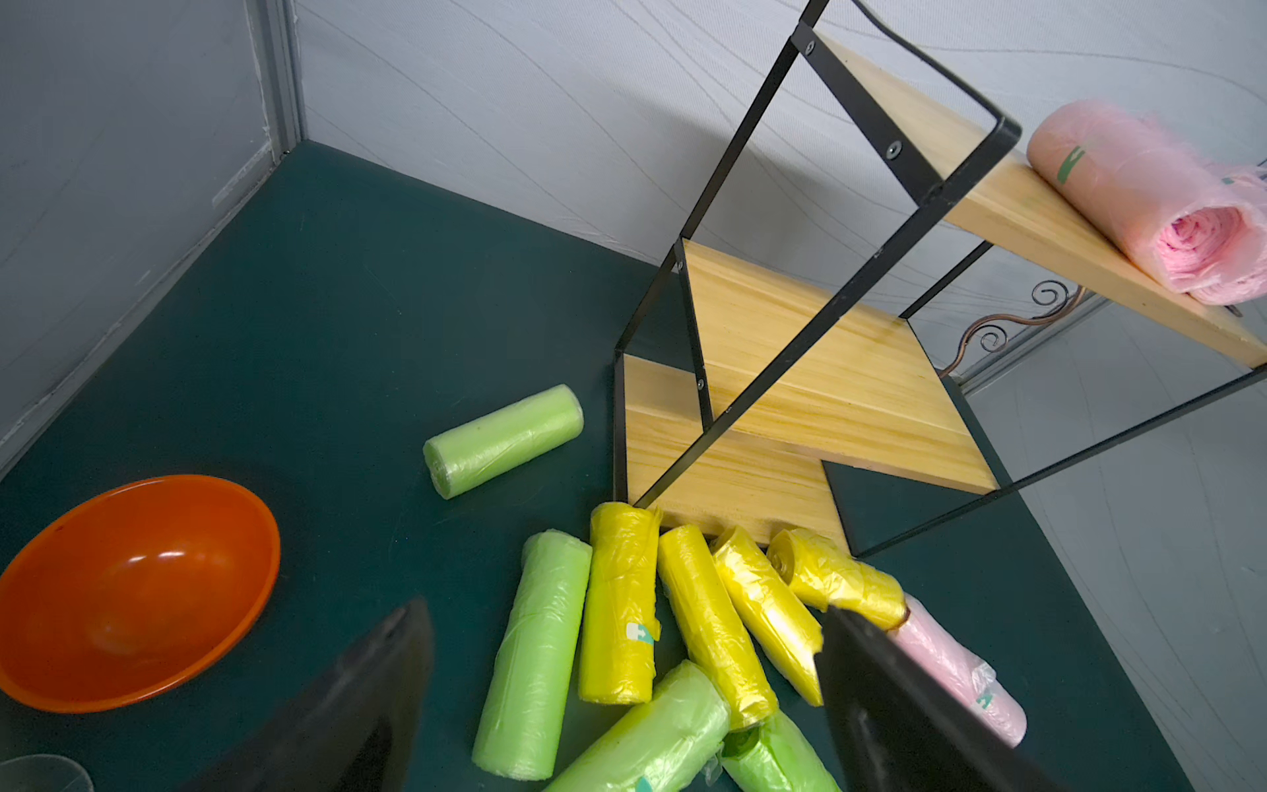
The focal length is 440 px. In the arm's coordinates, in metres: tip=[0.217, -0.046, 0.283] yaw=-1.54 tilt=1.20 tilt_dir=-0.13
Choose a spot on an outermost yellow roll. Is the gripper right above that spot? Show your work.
Outermost yellow roll: at (622, 628)
Where the gripper would land: (475, 732)
Gap right in the picture ≈ 0.088 m
Gap up in the picture ≈ 0.057 m
Picture right, in the arm's axes = (cos(yaw), sin(yaw)) = (cos(-1.54), sin(-1.54)) = (0.031, -1.000)
Picture up, in the arm's axes = (-sin(yaw), cos(yaw)) = (1.000, 0.031)
Move = gap right · picture right + gap up · picture up = 0.088 · (0.031, -1.000) + 0.057 · (1.000, 0.031) = (0.060, -0.086) m
Target = tip + move = (0.217, -0.046) + (0.060, -0.086) = (0.277, -0.132) m
Length of the move = √(0.060² + (-0.086)²) = 0.105 m
Lined up (within 0.02 m)? 0.105 ≥ 0.02, so no
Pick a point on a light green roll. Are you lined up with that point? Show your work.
Light green roll: at (521, 721)
Where the gripper would land: (475, 732)
Gap right in the picture ≈ 0.024 m
Gap up in the picture ≈ 0.004 m
Picture right, in the arm's axes = (cos(yaw), sin(yaw)) = (cos(-1.54), sin(-1.54)) = (0.031, -1.000)
Picture up, in the arm's axes = (-sin(yaw), cos(yaw)) = (1.000, 0.031)
Move = gap right · picture right + gap up · picture up = 0.024 · (0.031, -1.000) + 0.004 · (1.000, 0.031) = (0.005, -0.024) m
Target = tip + move = (0.217, -0.046) + (0.005, -0.024) = (0.222, -0.070) m
Length of the move = √(0.005² + (-0.024)²) = 0.025 m
Lined up (within 0.02 m)? 0.025 ≥ 0.02, so no
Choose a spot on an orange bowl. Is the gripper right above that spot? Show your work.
Orange bowl: at (138, 587)
Where the gripper would land: (475, 732)
Gap right in the picture ≈ -0.204 m
Gap up in the picture ≈ 0.059 m
Picture right, in the arm's axes = (cos(yaw), sin(yaw)) = (cos(-1.54), sin(-1.54)) = (0.031, -1.000)
Picture up, in the arm's axes = (-sin(yaw), cos(yaw)) = (1.000, 0.031)
Move = gap right · picture right + gap up · picture up = -0.204 · (0.031, -1.000) + 0.059 · (1.000, 0.031) = (0.053, 0.206) m
Target = tip + move = (0.217, -0.046) + (0.053, 0.206) = (0.270, 0.160) m
Length of the move = √(0.053² + 0.206²) = 0.213 m
Lined up (within 0.02 m)? 0.213 ≥ 0.02, so no
